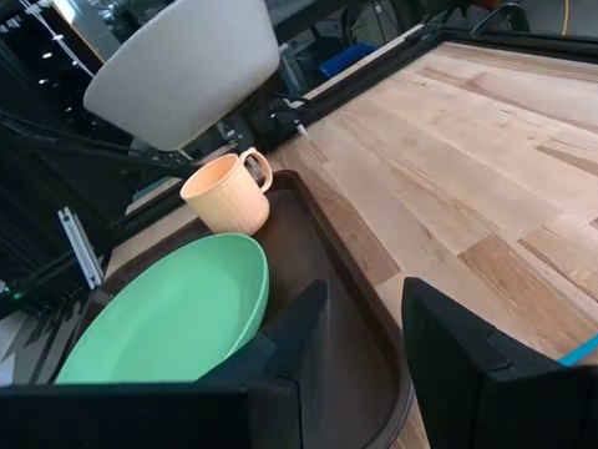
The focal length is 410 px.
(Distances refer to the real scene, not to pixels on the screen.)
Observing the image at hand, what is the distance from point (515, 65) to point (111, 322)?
61.8 cm

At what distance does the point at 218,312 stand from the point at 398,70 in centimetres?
55.5

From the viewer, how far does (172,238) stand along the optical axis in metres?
0.63

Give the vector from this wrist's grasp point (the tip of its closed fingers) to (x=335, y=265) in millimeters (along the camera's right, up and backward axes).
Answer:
(20, -22, -294)

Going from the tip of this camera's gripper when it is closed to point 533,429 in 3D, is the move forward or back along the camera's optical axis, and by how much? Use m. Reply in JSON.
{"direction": "back", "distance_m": 0.062}

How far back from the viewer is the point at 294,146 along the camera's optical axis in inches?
27.98

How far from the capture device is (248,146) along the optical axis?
75.6cm

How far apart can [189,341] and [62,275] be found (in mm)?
500

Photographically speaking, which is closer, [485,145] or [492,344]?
[492,344]

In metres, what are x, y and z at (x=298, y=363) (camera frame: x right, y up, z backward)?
(0.000, -0.021, -0.062)

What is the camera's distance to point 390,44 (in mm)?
853

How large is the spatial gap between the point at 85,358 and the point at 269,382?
47.7cm

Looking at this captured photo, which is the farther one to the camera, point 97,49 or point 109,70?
point 97,49

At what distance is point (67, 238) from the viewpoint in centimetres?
80.5

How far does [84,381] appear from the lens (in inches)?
17.24

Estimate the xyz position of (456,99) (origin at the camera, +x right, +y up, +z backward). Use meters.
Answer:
(0.219, 0.173, -0.544)

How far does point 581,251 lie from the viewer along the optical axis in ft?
0.92

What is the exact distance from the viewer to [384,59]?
78.0cm

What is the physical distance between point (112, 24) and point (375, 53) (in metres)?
3.58

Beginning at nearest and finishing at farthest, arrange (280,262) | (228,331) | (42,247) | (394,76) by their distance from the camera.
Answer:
(228,331), (280,262), (394,76), (42,247)

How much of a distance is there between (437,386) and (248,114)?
0.70 metres

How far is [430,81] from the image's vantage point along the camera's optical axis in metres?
0.63

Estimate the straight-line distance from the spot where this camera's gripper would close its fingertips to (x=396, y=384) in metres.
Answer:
0.19

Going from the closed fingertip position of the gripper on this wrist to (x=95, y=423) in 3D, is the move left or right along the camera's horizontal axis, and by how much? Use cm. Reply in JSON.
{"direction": "left", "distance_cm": 3.5}

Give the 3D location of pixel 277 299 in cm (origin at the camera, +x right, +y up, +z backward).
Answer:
(-2.1, -7.7, -41.4)

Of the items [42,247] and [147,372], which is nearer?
[147,372]

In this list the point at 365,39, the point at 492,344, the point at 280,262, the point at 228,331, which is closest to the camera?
the point at 492,344
